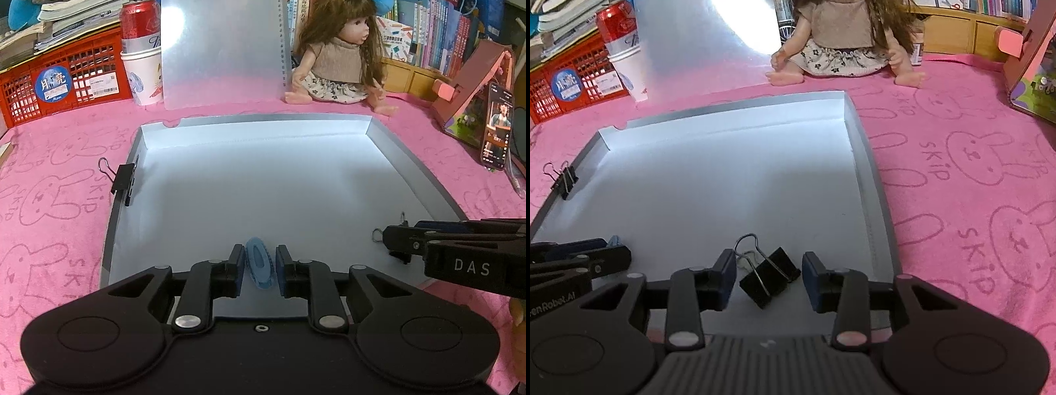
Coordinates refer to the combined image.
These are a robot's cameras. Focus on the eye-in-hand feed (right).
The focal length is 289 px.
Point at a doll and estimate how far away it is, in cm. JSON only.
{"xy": [845, 15], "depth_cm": 33.4}
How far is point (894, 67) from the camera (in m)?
0.342
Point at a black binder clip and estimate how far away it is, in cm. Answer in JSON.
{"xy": [767, 281], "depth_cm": 16.5}
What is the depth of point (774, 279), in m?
0.166
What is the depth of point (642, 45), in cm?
39.6
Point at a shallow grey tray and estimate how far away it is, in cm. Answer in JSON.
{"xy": [703, 189], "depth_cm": 24.8}
